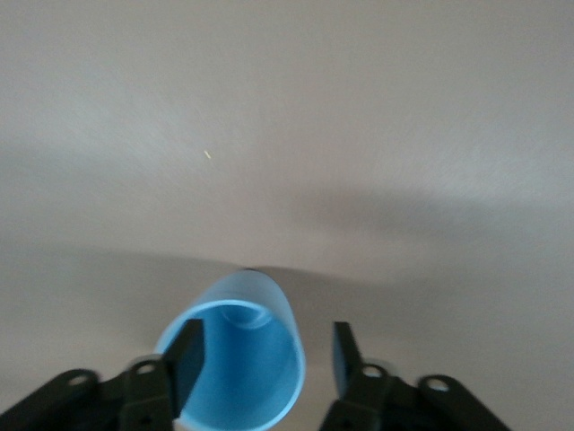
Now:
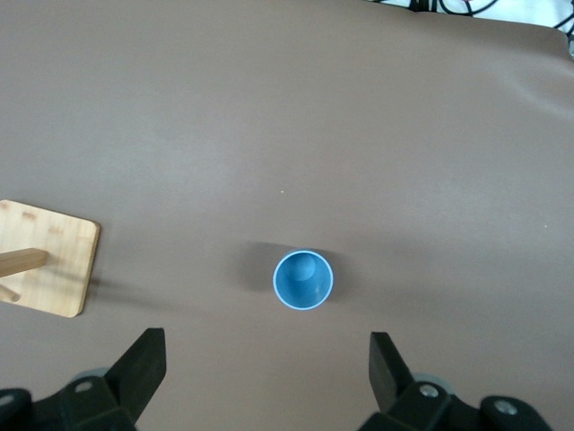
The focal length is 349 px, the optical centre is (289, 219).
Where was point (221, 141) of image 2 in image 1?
[72, 43]
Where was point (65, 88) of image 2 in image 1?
out of view
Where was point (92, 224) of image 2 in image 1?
out of view
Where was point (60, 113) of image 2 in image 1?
out of view
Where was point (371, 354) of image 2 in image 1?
on the gripper
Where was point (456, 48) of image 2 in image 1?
out of view
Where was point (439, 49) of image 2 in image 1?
out of view
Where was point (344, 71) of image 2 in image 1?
out of view
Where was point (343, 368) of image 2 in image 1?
out of view
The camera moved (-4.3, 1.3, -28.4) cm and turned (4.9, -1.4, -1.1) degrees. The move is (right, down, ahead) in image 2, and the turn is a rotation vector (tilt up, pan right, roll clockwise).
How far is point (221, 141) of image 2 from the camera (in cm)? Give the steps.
Match in image 1: (72, 43)
Lens distortion: small
Without the rotation = (72, 43) rotated by (-4.9, 1.4, 1.1) degrees = (95, 77)
Disparity in x = 95 - 221 = -126 px
Pixels from centre = 95 - 289 = -194 px
Depth = (focal length * move right - pixels from centre * move ahead) / disparity = (349 * (-4.3) - (-194) * (-28.4)) / (-126) = (-1500.7 - 5509.6) / (-126) = -7010.3 / (-126) = 55.6 cm
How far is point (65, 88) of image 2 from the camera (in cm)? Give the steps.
Match in image 1: out of view, so can't triangulate
Depth by eye ~ 54.8 cm
